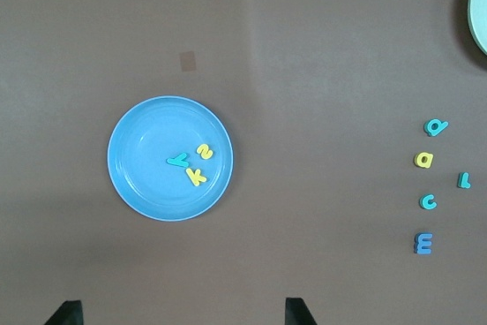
The distance separating the blue plate at (166, 127) from the fingertips is 41.6 centimetres.
